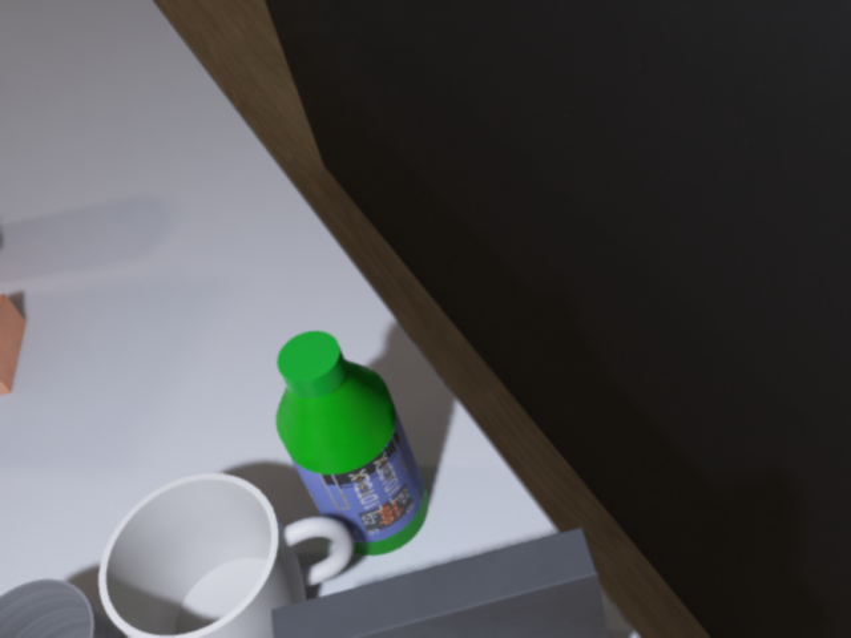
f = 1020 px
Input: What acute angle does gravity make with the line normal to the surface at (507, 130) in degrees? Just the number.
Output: 90
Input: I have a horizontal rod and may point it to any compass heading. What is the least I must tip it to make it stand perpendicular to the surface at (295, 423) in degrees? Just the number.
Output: 30
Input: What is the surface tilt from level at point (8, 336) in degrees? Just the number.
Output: 90
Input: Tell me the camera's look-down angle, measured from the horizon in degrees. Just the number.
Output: 47
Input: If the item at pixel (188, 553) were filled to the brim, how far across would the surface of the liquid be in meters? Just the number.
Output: 0.083
